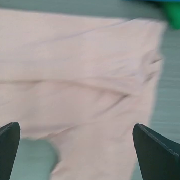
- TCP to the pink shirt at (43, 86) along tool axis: 0.23m.
